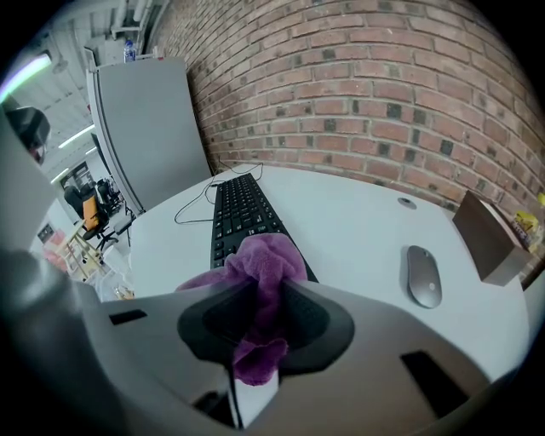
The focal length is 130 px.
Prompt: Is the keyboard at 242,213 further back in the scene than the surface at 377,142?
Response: no

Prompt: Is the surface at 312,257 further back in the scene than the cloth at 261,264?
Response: yes

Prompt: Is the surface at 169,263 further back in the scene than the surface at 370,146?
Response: no

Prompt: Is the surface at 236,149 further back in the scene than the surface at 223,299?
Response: yes

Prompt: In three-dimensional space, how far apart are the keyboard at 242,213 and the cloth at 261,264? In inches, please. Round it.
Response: About 6 in.

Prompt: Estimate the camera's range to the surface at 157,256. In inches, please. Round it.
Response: Depth: 8 in.

